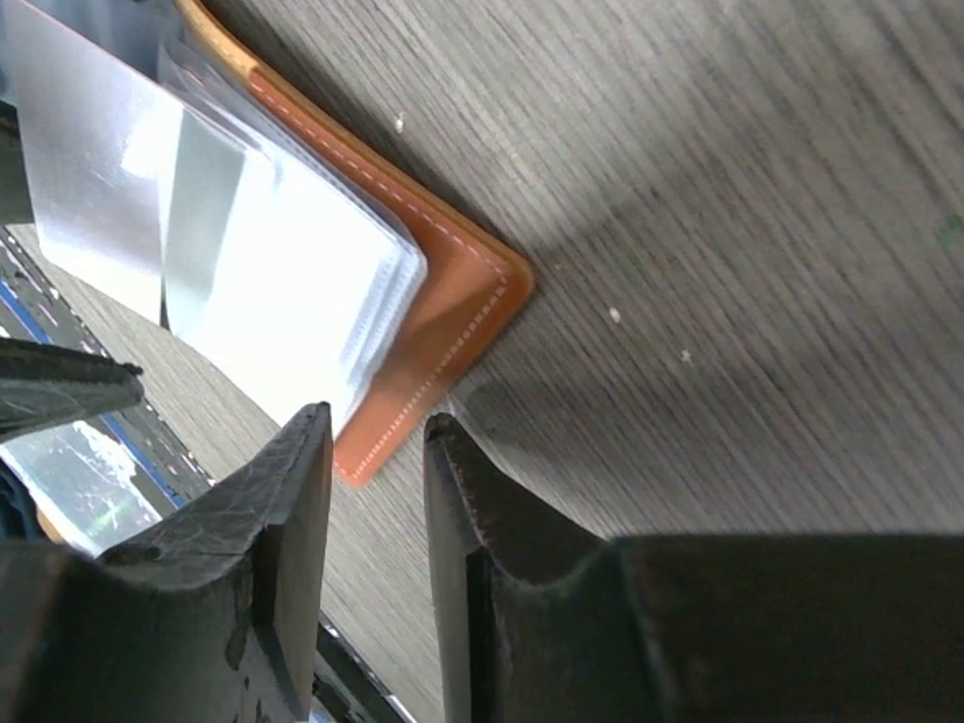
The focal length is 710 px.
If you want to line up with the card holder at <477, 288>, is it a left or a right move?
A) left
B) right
B) right
